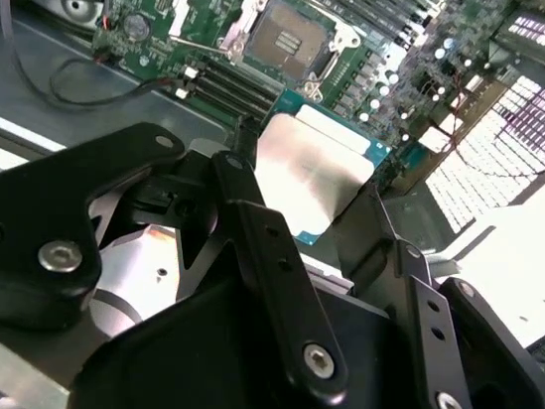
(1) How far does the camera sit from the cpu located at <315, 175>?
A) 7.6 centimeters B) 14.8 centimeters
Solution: B
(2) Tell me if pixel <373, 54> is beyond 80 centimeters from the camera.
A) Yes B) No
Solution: B
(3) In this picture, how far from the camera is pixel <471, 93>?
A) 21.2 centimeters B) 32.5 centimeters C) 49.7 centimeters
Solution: B
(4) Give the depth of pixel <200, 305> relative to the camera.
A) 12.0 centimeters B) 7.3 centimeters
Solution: B
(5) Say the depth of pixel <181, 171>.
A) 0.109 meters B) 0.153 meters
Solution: A
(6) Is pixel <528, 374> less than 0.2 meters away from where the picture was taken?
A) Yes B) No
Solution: A
